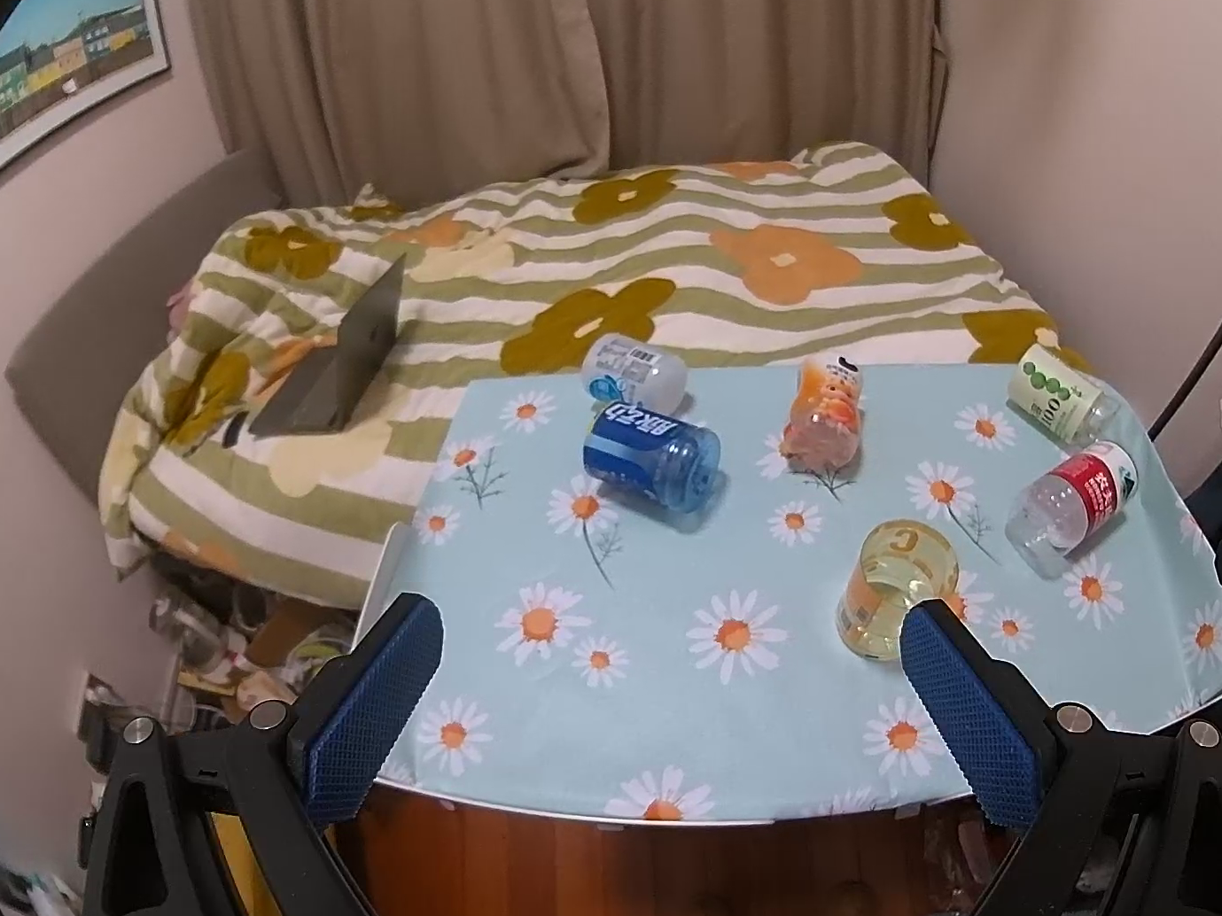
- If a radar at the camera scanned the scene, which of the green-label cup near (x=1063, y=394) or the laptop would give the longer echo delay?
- the laptop
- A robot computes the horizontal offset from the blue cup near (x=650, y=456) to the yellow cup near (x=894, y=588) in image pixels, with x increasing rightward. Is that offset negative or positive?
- positive
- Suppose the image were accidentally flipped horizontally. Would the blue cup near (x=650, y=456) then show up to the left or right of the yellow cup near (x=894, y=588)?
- right
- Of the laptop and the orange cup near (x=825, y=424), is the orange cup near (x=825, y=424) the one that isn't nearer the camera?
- no
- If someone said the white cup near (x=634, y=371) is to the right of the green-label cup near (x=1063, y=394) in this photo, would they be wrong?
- yes
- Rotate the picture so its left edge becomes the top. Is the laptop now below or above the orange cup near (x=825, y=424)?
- above
